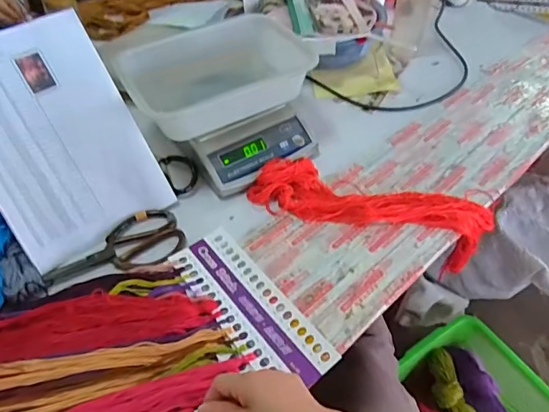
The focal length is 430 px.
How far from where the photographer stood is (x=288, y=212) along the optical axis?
0.640 meters

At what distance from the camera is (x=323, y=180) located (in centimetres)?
68.8

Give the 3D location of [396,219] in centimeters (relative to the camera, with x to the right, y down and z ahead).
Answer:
(17.8, 2.0, 62.4)

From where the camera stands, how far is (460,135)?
74.5 cm

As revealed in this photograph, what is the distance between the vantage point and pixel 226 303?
539 mm

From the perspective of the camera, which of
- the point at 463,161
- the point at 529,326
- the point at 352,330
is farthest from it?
the point at 529,326

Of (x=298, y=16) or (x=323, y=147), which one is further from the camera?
(x=298, y=16)

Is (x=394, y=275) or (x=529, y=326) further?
(x=529, y=326)

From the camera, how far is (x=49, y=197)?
588 millimetres

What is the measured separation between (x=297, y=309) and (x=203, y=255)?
14.8cm

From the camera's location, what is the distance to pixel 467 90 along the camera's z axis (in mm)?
833

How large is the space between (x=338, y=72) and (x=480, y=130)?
296 millimetres

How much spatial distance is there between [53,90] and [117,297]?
0.294 meters

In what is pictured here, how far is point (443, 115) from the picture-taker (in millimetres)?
784

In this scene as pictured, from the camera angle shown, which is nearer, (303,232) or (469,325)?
(303,232)

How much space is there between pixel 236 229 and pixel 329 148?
0.227 meters

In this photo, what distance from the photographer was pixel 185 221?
63.2cm

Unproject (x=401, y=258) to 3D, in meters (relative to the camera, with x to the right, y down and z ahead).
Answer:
(0.174, 0.071, 0.584)

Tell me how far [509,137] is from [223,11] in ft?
2.126

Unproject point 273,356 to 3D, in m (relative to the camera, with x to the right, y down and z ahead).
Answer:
(-0.001, 0.173, 0.496)

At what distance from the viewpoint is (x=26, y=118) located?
57.6cm

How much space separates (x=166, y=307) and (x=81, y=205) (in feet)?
0.691

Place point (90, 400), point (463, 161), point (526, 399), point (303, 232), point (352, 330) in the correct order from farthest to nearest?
point (526, 399)
point (463, 161)
point (303, 232)
point (352, 330)
point (90, 400)
